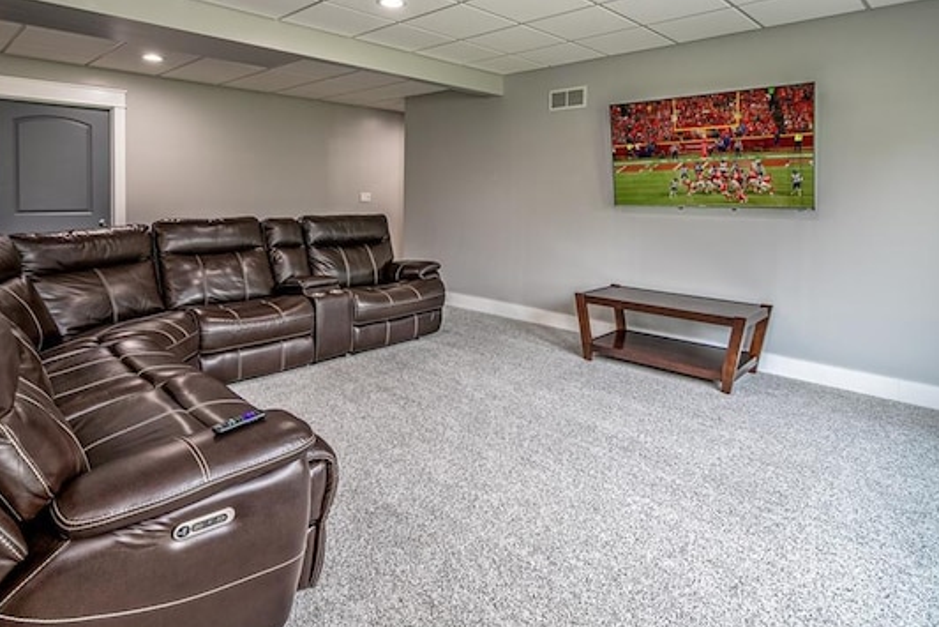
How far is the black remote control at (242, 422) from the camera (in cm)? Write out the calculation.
Edge pixels: (212, 432), (265, 412)
Actual size across the view: about 14.9 cm
Apparent size = sqrt((265 - 212)^2 + (432 - 412)^2) = 57 px
Focal length: about 620 px
Depth = focal length * actual size / apparent size = 620 * 14.9 / 57 = 162.1 cm
